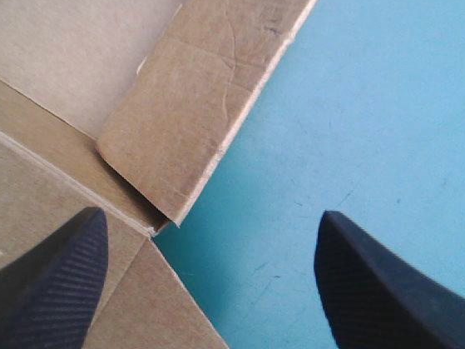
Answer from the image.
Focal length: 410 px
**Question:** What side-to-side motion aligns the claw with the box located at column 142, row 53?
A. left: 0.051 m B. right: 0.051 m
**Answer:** A. left: 0.051 m

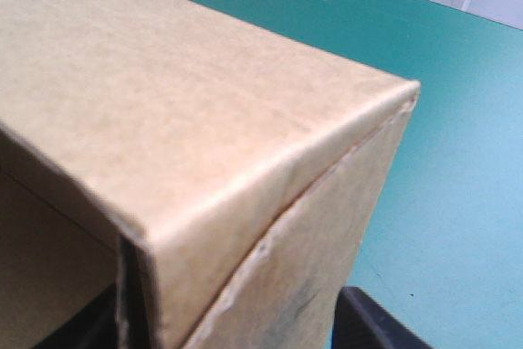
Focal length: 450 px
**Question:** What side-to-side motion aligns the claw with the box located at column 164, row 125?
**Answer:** Left: 0.013 m.

